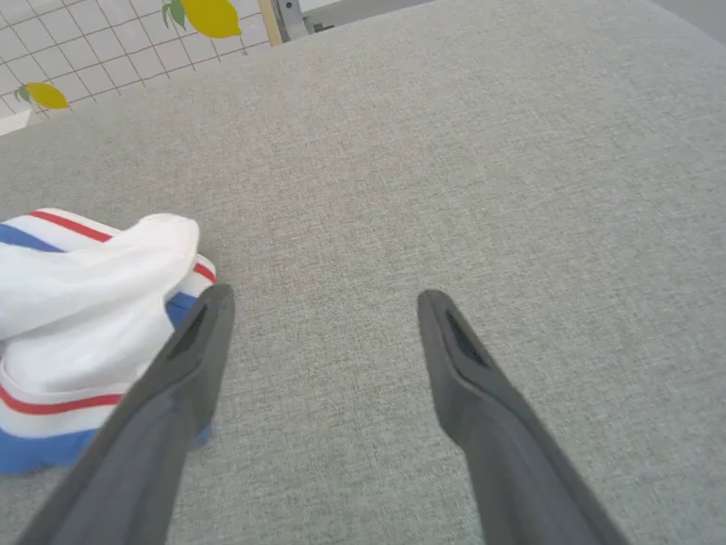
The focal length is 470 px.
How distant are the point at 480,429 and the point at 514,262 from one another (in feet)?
0.452

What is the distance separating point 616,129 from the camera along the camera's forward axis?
0.251 meters

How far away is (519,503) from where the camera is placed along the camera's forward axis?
6.9 cm

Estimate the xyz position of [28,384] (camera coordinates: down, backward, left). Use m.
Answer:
(0.043, -0.164, 0.126)

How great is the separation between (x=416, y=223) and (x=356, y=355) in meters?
0.072

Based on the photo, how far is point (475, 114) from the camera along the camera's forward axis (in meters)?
0.268

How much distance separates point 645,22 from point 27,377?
0.396 m

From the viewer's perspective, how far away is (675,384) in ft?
0.580

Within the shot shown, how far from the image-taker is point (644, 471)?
162 millimetres

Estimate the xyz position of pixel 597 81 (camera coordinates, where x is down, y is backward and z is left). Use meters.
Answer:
(-0.109, -0.276, -0.133)

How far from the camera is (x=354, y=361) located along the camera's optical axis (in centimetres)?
19.0

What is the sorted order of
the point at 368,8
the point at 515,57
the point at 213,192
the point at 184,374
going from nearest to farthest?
the point at 184,374
the point at 213,192
the point at 515,57
the point at 368,8

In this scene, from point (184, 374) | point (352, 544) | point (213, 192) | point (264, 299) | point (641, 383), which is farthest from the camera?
point (213, 192)

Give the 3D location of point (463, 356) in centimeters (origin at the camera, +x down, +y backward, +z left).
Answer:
(1.6, -9.4, -1.9)

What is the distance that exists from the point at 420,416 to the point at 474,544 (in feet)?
0.140

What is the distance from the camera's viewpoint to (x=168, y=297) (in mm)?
183

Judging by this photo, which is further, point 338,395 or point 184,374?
point 338,395

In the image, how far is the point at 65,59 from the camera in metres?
0.725

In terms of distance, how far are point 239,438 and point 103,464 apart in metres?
0.120

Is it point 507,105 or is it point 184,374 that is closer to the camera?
point 184,374

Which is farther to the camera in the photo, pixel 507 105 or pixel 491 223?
pixel 507 105

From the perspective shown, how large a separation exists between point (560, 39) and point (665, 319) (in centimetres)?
20.4

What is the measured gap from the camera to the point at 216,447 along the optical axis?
0.175m
